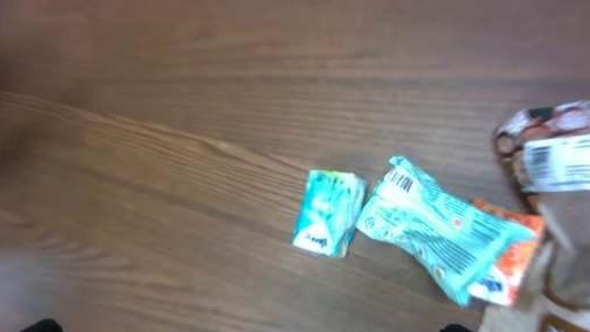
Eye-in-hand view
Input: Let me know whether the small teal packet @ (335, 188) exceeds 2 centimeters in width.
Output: yes
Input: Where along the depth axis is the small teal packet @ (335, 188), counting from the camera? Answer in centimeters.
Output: roughly 33.3 centimeters
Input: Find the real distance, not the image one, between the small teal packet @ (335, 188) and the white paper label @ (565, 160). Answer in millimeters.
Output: roughly 164 millimeters
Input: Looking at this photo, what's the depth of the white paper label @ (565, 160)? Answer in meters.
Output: roughly 0.257 meters
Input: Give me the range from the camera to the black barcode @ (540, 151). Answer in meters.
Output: roughly 0.273 meters
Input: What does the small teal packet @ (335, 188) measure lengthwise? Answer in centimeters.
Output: roughly 7.4 centimeters
